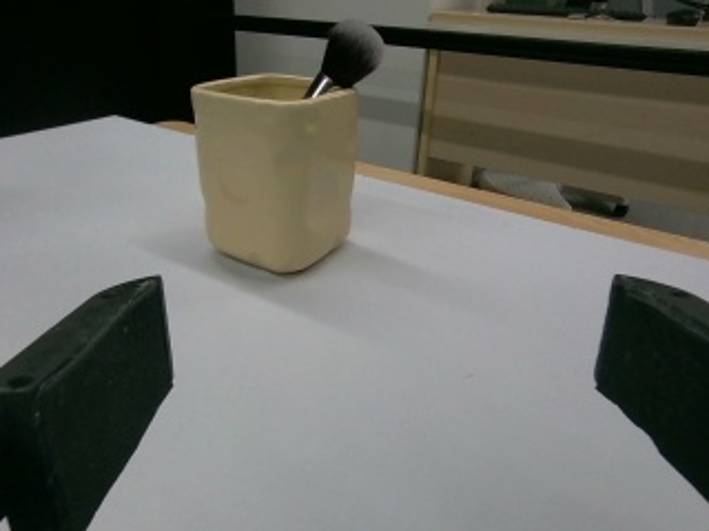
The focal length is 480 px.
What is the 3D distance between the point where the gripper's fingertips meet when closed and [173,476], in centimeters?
12.7

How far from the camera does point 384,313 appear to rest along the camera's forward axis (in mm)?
284

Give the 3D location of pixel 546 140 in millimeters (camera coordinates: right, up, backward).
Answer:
(541, 354, -1369)

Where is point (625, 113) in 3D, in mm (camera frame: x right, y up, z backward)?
(692, 387, -1237)

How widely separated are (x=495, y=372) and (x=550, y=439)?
0.141 feet

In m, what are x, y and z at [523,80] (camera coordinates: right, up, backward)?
(0.464, 0.507, -1.325)

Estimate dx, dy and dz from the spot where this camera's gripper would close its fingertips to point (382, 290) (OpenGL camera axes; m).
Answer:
(0.011, -0.010, -0.193)

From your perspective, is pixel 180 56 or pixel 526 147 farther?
pixel 526 147

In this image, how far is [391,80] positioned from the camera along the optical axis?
1.488 metres

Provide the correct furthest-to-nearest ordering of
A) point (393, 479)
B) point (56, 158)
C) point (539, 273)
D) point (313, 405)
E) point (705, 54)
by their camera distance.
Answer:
1. point (705, 54)
2. point (56, 158)
3. point (539, 273)
4. point (313, 405)
5. point (393, 479)

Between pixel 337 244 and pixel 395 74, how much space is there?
127.5 cm

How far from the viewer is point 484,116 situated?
4.679 ft

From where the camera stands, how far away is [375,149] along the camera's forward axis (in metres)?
1.625

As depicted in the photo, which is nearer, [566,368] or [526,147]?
[566,368]

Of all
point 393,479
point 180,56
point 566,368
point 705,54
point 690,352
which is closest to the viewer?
point 690,352

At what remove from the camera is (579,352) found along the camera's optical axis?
261mm

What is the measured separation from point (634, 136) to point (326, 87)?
4.015 ft

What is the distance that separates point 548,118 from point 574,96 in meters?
0.086

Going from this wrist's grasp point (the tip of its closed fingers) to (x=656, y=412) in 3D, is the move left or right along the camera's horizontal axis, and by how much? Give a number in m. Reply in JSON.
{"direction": "right", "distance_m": 0.044}

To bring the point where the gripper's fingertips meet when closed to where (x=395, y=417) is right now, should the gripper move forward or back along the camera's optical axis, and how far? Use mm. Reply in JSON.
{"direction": "forward", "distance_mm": 103}

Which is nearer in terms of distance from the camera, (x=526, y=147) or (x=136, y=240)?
(x=136, y=240)

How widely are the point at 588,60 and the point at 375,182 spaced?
0.741 m

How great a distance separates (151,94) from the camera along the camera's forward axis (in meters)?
1.257

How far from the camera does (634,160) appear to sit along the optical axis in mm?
1279

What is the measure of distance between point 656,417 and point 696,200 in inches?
56.83

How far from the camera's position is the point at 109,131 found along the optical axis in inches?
23.48

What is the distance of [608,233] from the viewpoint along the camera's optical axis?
45.0cm
